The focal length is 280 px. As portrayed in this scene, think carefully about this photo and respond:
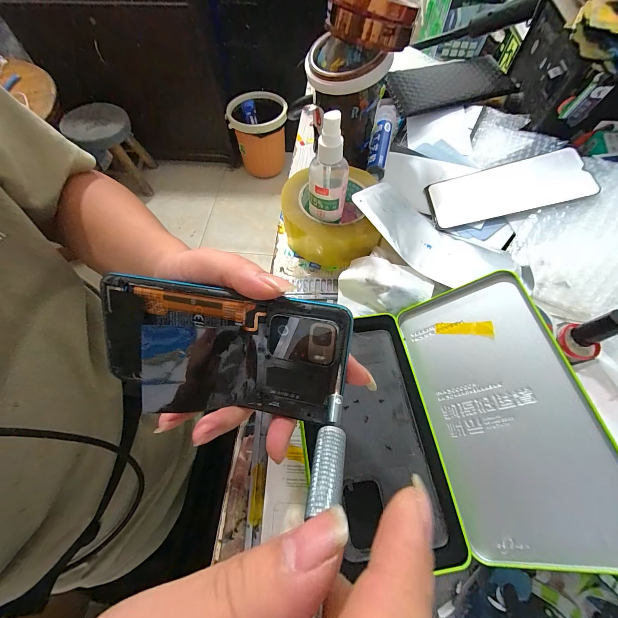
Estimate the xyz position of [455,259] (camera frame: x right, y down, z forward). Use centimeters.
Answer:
(15.3, -5.2, 29.8)

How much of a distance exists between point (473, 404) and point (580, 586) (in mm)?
126

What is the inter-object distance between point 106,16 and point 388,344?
5.387 feet

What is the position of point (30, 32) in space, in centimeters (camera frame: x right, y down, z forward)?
(-110.7, -109.7, 113.2)

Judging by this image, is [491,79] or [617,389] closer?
[617,389]

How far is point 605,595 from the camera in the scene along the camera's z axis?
187 mm

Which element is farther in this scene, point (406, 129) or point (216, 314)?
point (406, 129)

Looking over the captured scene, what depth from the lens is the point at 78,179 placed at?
28.0cm

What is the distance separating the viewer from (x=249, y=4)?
102.9 cm

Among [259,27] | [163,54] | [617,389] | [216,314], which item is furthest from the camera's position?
[163,54]

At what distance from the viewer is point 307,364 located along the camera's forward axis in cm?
16.3

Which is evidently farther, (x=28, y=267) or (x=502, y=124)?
(x=502, y=124)

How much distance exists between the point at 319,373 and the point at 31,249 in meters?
0.287

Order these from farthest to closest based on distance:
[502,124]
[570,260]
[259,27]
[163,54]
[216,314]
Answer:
[163,54], [259,27], [502,124], [570,260], [216,314]

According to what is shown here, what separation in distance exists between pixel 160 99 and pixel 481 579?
181.4 centimetres

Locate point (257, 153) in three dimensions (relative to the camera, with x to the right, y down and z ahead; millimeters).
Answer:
(-241, -720, 1319)

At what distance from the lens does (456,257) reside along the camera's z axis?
11.78 inches

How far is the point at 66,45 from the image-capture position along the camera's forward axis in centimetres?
116.4

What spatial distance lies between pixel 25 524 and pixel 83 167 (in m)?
0.319

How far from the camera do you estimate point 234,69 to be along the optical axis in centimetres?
122.5

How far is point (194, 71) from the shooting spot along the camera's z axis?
122.0cm

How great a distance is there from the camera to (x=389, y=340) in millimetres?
263

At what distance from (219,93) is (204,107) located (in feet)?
0.325
